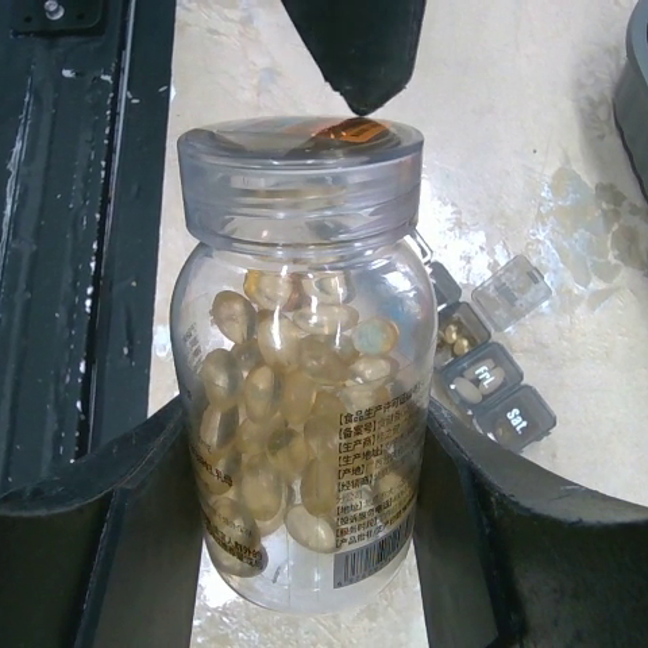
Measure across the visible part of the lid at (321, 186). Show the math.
True size ~ 3.7 cm
Edge pixels: (182, 186), (419, 186)
Size in the image = 419 - 182 = 237 px
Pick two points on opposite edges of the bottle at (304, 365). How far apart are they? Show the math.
True size ~ 4.7 cm
Edge pixels: (176, 365), (431, 365)
Size in the image = 431 - 176 = 255 px
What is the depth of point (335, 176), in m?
0.072
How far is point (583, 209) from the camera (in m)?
0.334
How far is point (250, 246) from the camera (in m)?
0.079
